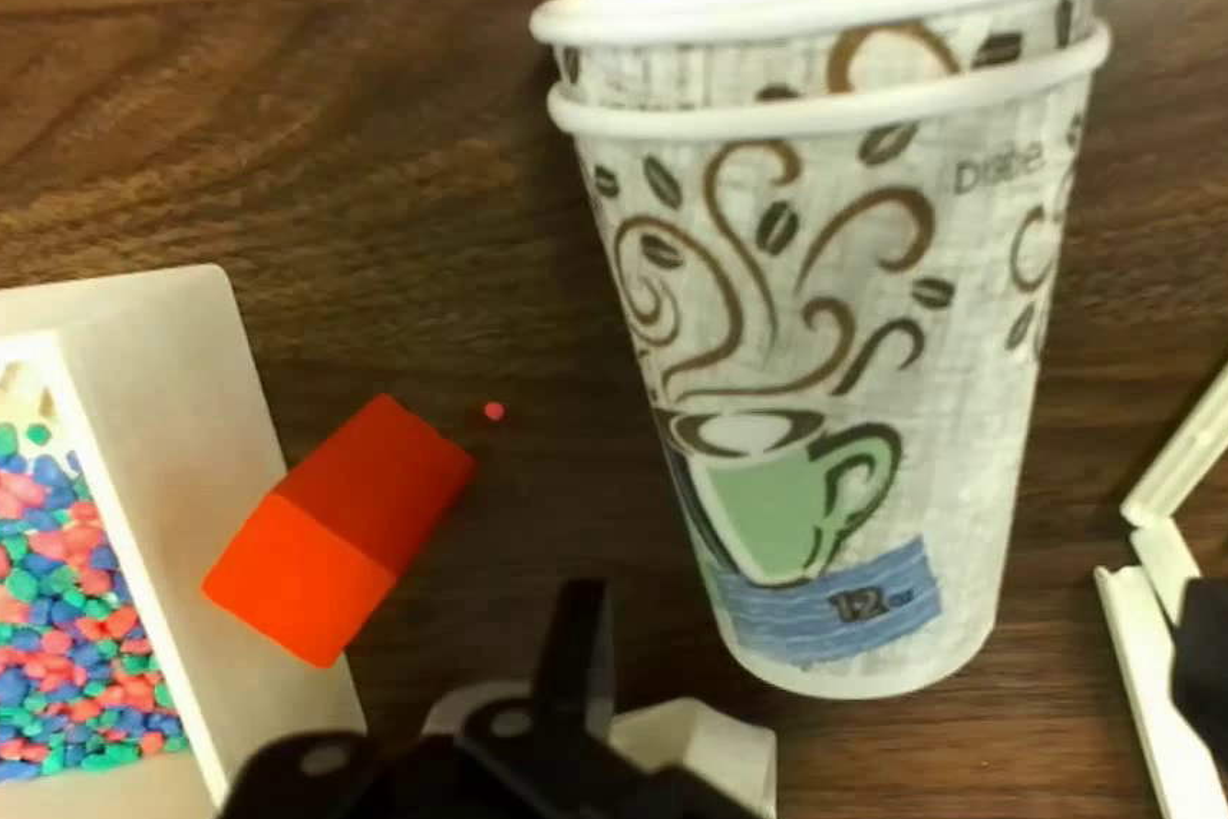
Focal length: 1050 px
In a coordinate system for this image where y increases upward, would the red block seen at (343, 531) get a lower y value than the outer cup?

yes

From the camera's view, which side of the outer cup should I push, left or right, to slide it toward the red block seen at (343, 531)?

right

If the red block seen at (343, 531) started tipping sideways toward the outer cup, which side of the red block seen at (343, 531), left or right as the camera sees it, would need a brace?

right

